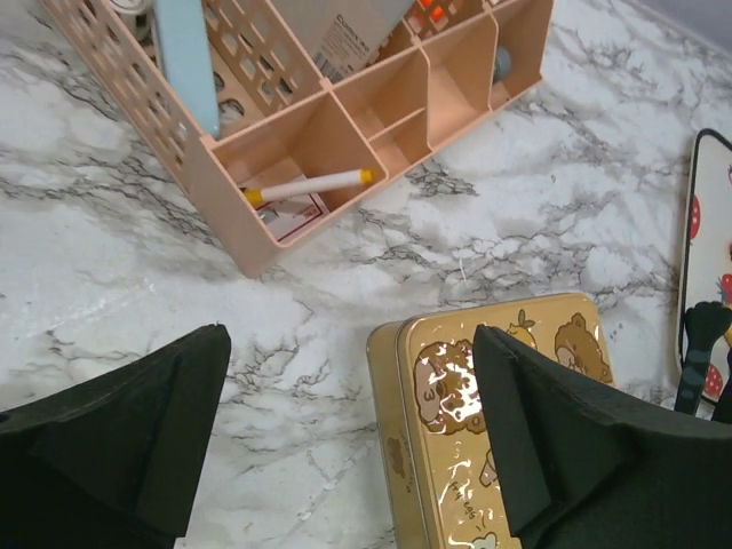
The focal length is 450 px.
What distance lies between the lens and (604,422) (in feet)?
0.23

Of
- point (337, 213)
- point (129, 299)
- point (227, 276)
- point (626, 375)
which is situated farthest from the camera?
point (626, 375)

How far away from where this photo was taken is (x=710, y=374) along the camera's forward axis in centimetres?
49.4

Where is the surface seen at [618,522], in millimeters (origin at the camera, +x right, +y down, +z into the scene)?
(37, 36, 67)

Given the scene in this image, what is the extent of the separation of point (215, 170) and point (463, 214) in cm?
23.5

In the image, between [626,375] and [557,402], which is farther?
[626,375]

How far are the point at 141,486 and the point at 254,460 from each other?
210 millimetres

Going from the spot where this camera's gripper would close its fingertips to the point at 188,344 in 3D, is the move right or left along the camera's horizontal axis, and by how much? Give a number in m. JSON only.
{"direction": "left", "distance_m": 0.042}

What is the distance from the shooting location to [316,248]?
33.3 cm

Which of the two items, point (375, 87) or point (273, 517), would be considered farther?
point (375, 87)

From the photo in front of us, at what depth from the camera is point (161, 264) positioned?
0.29 meters

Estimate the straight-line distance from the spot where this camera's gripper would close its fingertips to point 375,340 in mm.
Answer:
174

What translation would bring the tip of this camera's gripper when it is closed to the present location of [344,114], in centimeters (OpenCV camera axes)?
(-0.8, -11.4, 10.8)

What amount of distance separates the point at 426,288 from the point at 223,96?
209mm

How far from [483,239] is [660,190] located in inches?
11.31

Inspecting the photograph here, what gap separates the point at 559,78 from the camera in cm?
49.0

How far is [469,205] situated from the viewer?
0.40m

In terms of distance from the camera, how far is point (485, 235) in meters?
0.40

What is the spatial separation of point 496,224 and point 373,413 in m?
0.20

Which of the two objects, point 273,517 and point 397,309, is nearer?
point 273,517

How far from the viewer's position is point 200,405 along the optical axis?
0.407 feet

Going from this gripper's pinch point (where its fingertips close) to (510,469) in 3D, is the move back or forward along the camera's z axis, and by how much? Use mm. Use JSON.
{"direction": "back", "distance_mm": 38}

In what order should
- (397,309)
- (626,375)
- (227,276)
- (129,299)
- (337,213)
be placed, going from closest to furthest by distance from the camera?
(337,213)
(129,299)
(227,276)
(397,309)
(626,375)

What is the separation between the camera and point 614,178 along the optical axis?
49.7 centimetres

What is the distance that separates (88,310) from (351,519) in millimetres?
217

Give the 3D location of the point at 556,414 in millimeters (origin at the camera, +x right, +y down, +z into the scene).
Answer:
(35, 26, 85)

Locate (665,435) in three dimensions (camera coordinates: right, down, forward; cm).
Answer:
(3.8, 2.0, 5.7)
